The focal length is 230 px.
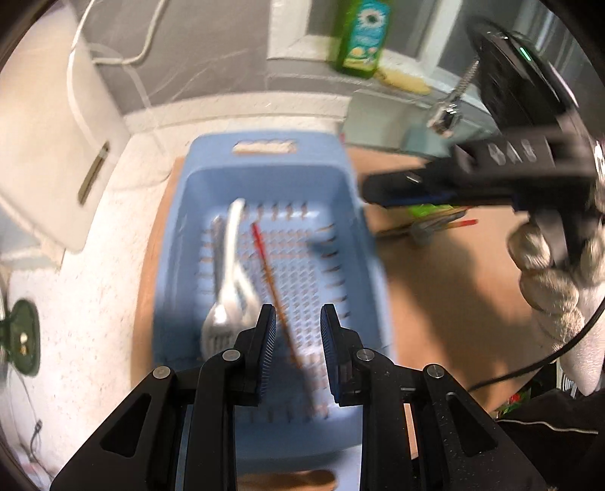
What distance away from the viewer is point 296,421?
0.196m

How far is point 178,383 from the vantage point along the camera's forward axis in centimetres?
6.3

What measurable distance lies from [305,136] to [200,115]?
25.9 cm

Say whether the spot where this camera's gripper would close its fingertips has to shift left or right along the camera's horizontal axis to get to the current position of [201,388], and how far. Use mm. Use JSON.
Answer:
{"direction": "left", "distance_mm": 30}

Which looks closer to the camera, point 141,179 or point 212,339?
point 212,339

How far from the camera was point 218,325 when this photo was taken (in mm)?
229

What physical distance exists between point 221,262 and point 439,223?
31.5cm

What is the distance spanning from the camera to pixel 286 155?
0.267 meters

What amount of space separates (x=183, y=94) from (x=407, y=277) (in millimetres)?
500

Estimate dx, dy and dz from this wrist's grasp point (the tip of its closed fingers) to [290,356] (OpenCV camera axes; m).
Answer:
(-0.010, 0.078, 0.101)

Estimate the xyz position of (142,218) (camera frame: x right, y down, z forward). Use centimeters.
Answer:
(-23.8, -5.0, 29.3)

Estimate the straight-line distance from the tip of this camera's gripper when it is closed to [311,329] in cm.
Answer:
12.7

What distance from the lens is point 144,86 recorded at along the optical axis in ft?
0.930

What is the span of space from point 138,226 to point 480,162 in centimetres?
38.5

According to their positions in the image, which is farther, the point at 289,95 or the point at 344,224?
the point at 289,95

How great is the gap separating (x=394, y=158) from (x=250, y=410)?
43.6 cm

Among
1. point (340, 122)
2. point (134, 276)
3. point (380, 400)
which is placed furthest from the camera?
point (340, 122)

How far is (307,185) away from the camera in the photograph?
11.32 inches

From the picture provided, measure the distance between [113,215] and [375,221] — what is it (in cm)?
41.3

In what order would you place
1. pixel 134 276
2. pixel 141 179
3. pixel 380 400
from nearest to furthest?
pixel 380 400 < pixel 134 276 < pixel 141 179

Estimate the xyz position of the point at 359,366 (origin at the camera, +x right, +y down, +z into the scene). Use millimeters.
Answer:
(21, 41, 73)

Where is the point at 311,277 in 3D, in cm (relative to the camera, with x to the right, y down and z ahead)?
(1.3, 3.1, 27.3)

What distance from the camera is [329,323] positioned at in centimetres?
10.2

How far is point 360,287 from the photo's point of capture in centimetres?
22.6

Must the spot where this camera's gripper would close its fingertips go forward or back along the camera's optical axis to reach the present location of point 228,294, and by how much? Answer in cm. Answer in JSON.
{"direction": "forward", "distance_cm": 11.7}

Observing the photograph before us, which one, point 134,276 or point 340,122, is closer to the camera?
point 134,276

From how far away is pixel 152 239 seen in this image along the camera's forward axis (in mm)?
276
